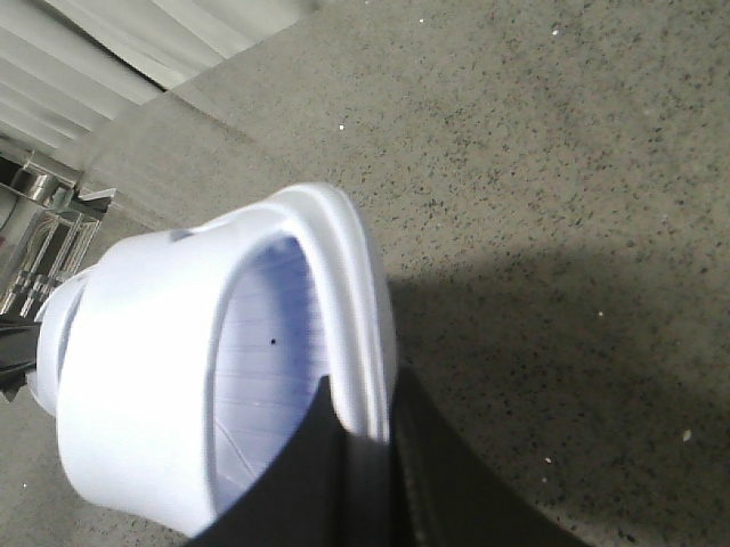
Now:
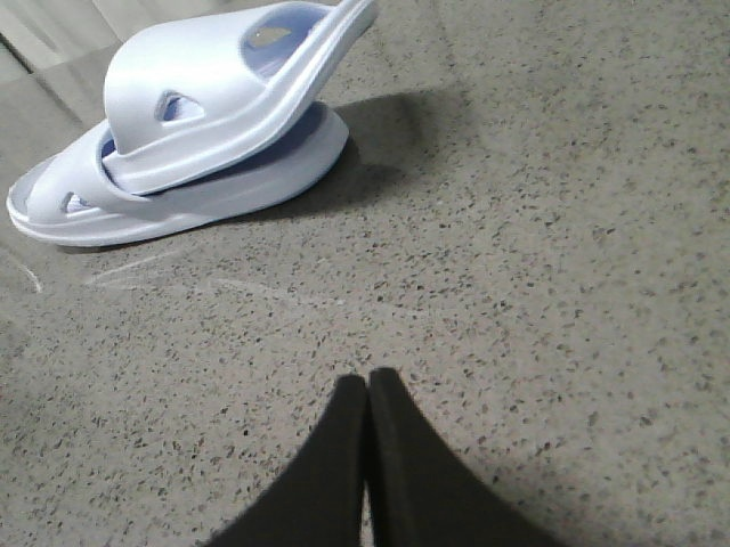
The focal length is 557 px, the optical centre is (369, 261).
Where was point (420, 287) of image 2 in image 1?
out of view
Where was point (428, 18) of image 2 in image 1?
[518, 105]
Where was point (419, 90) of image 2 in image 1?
[506, 251]
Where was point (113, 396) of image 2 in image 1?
out of view
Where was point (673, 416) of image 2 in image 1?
out of view
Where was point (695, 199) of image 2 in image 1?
out of view
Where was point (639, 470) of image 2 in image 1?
out of view
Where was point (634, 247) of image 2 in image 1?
out of view
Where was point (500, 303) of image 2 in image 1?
out of view
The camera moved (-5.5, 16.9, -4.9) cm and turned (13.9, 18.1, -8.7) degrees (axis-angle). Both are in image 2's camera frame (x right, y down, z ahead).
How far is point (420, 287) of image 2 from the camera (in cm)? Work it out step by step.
In image 1: out of view, so can't triangulate
Depth ≈ 22.3 cm
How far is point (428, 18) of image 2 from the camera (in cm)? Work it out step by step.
In image 1: (518, 105)
Lens distortion: small
With the camera's turn undone = (518, 105) rotated by (-13.9, -18.1, 8.7) degrees = (347, 257)
Disparity in y = 257 - 18 = 239 px
Pixels from centre = 257 - 261 = -4 px
Depth = (focal length * move down - pixels from centre * move ahead) / disparity = (557 * 16.9 - (-4) * (-4.9)) / 239 = (9413.3 - 19.6) / 239 = 9393.7 / 239 = 39.3 cm
